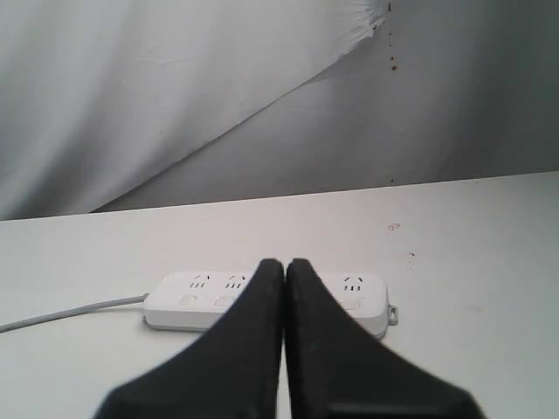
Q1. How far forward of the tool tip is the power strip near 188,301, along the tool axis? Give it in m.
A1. 0.273 m

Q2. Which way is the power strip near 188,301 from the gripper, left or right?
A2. left

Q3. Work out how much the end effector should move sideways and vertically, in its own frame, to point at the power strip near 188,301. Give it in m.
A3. left 0.091 m; down 0.184 m

